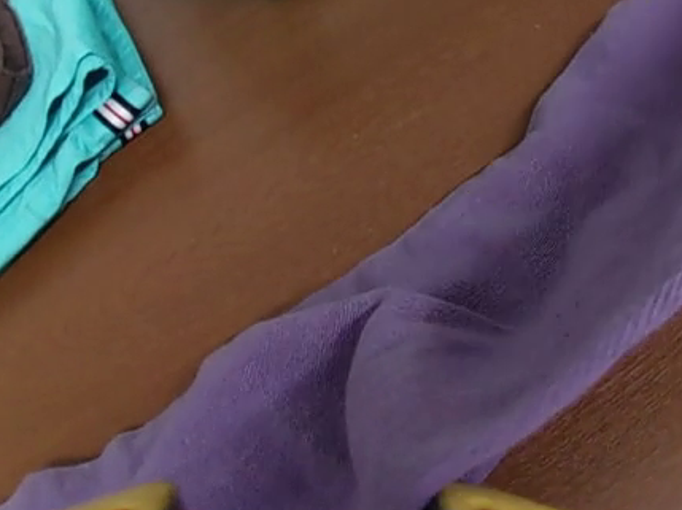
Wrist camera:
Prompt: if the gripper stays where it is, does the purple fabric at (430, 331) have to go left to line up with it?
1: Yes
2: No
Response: 1: Yes

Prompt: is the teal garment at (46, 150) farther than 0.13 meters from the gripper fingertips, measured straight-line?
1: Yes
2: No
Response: 1: Yes

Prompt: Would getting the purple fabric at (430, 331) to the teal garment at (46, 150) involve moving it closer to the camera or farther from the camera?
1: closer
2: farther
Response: 2: farther

